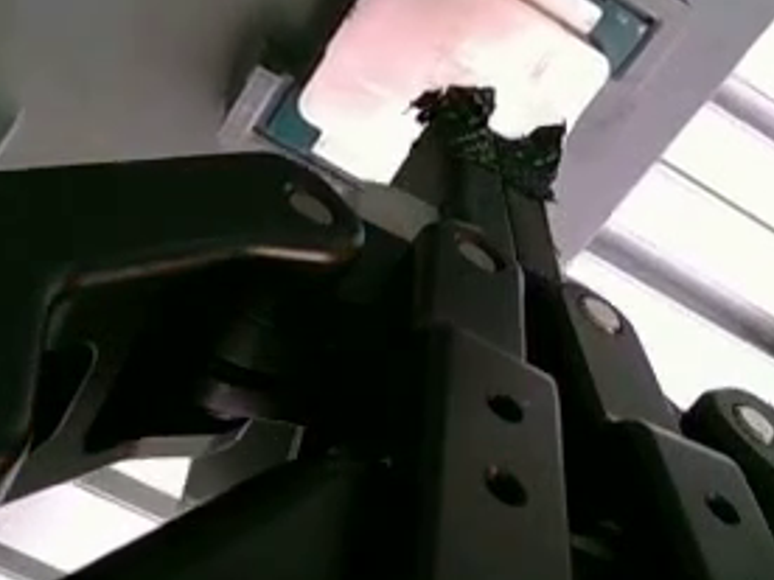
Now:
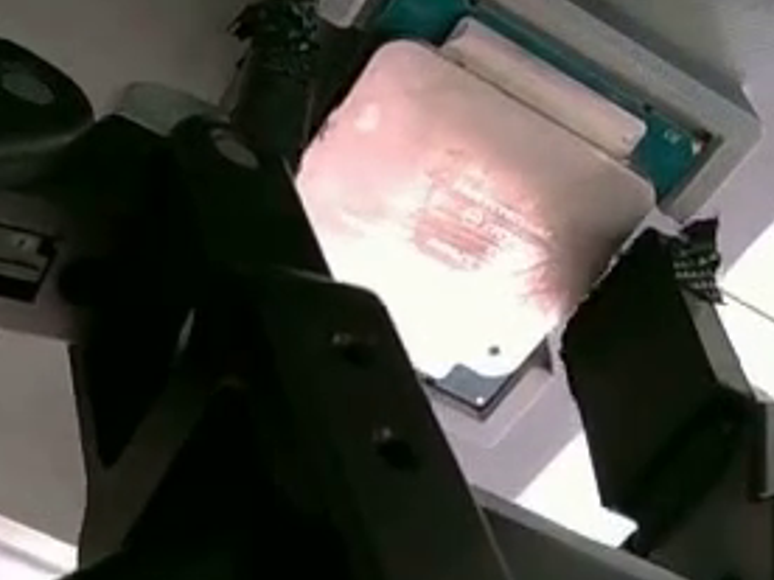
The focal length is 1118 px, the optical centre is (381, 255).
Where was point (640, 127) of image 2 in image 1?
[597, 12]
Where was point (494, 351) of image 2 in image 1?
hidden
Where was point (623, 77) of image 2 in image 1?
out of view
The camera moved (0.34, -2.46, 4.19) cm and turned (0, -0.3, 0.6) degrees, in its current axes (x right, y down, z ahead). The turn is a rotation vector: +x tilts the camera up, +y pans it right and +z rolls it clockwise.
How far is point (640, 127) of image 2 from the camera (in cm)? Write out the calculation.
Match in image 1: (597, 12)
Lens distortion: small
With the camera's turn undone = (597, 12) rotated by (0, 0.3, -0.6) degrees = (601, 9)
Shift in y = 9 − 127 = -118 px
Pixels from centre = 9 − 255 = -246 px
Depth = (focal length × move down − pixels from centre × move ahead) / shift = (1118 × (-2.46) − (-246) × 4.19) / (-118) = (-2750.28 − (-1030.74)) / (-118) = -1719.54 / (-118) = 14.6 cm
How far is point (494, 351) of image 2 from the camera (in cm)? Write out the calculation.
Match in image 1: hidden, so can't triangulate
Depth by eye ≈ 15.8 cm
